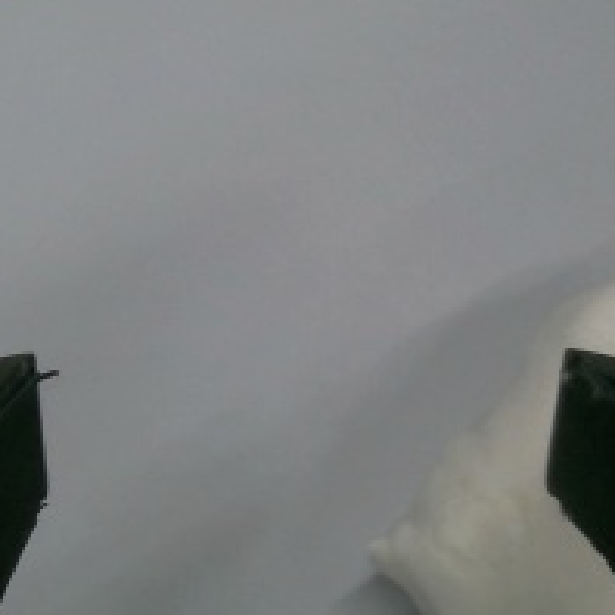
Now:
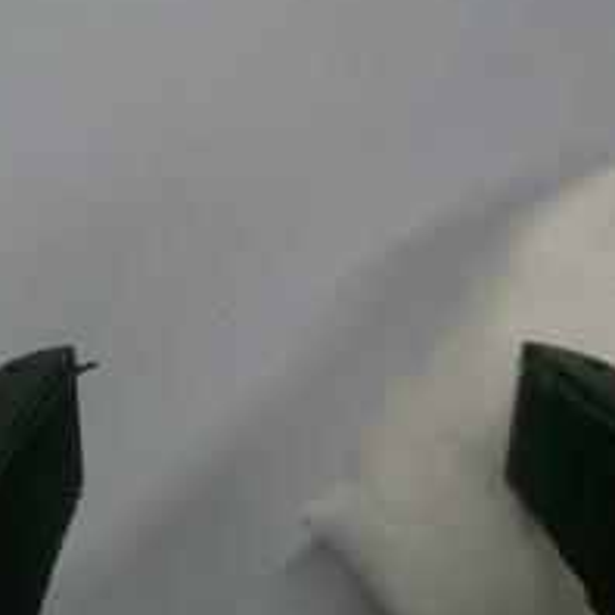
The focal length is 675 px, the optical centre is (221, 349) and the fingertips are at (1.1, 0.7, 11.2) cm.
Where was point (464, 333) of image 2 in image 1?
[525, 400]
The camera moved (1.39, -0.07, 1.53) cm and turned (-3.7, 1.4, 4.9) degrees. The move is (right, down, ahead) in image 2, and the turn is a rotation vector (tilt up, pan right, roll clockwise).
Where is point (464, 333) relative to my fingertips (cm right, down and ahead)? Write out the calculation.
Same point in image 1: (525, 400)
Lens distortion: small
With the camera's turn undone = (525, 400) rotated by (3.7, -1.4, -4.9) degrees = (506, 331)
Parallax in x = 506 − 464 = 42 px
Pixels from centre = 506 − 221 = 285 px
Depth = (focal length × move right − pixels from centre × move ahead) / parallax = (675 × 1.39 − 285 × 1.53) / 42 = (938.25 − 436.05) / 42 = 502.2 / 42 = 12.0 cm
Right of the camera = (x − centre x) × depth / focal length = (464 − 221) × 12.0 / 675 = 4.3 cm
Down from the camera = (y − centre y) × depth / focal length = (333 − 349) × 12.0 / 675 = -0.3 cm
From the fingertips = (right, down, depth) − fingertips = (4.3, -0.3, 12.0) − (1.1, 0.7, 11.2) = (3.2, -1.0, 0.8) cm
Between the fingers? maybe
